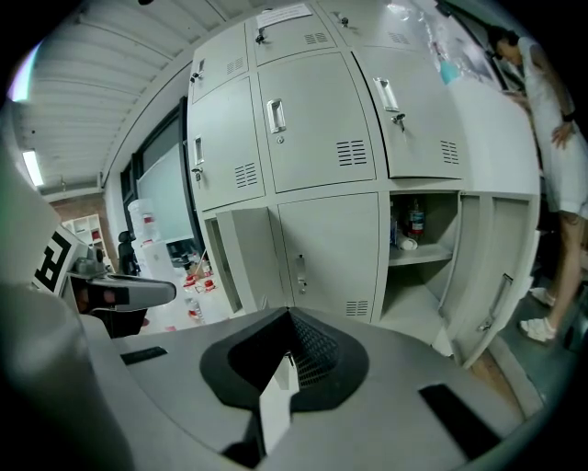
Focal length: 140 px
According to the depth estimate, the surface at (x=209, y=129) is 355 millimetres from the camera.
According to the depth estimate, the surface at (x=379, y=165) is 284 millimetres from the camera.
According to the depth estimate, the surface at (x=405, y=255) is 387 millimetres from the camera.
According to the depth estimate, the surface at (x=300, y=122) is 300 millimetres from the camera.
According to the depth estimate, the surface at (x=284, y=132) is 316 millimetres from the camera.
